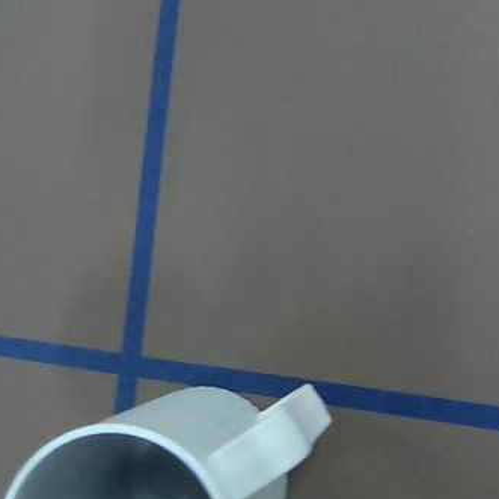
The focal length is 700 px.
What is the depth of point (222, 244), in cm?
32.1
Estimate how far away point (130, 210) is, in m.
0.331
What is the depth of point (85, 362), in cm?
32.9
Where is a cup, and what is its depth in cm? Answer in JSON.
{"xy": [205, 475], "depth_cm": 21.2}
